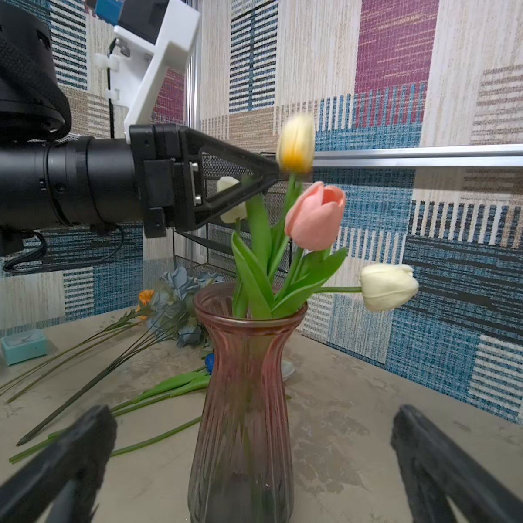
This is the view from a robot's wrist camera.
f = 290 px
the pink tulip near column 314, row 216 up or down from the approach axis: Up
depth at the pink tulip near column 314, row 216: 6.8 inches
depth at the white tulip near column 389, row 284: 8.5 inches
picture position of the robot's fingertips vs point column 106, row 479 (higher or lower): Higher
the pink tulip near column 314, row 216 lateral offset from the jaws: Right by 1.5 inches
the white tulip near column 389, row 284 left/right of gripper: Right
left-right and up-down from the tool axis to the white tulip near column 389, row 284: Right by 4.0 inches, then down by 1.0 inches
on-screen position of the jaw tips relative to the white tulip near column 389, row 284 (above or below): Below
